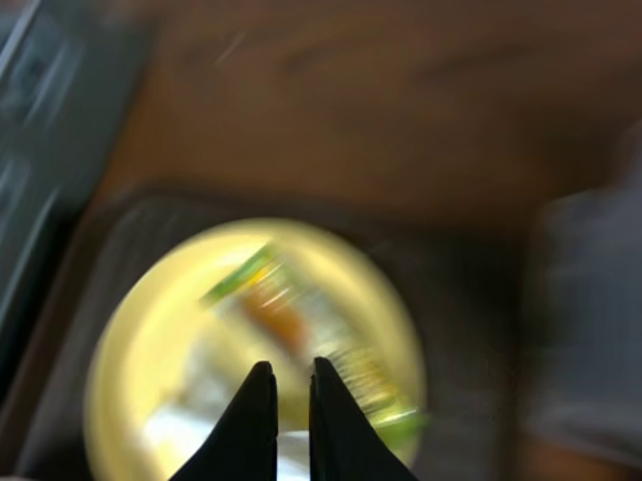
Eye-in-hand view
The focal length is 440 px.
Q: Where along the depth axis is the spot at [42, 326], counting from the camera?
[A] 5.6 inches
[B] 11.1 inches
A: [B]
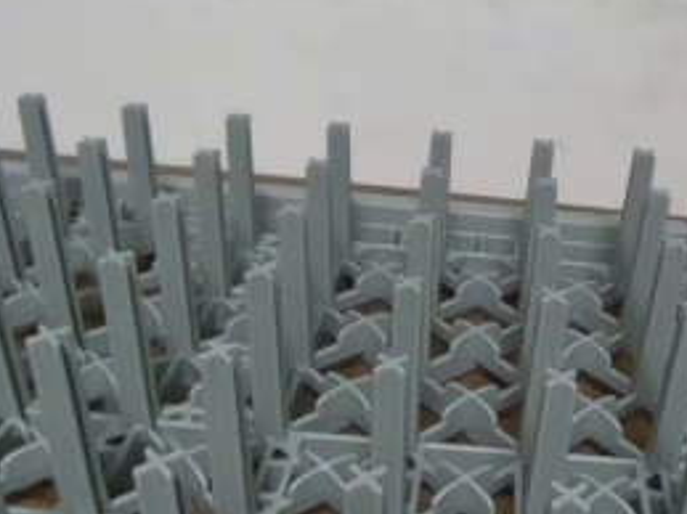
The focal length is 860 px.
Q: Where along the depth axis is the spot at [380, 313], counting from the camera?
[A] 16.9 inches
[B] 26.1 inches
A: [A]
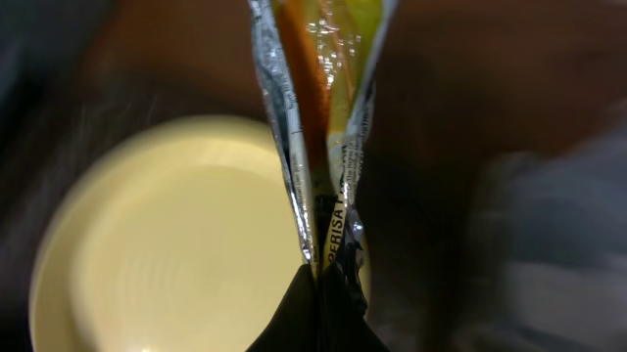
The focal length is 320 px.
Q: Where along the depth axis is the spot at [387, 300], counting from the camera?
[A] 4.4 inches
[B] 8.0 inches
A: [B]
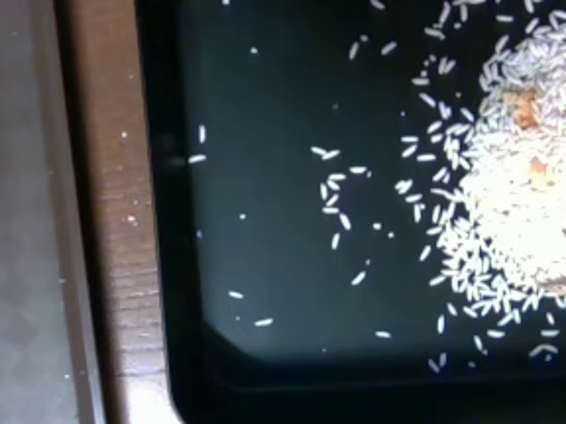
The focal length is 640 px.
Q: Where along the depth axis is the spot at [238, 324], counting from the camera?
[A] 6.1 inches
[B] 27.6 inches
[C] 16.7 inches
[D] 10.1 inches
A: [D]
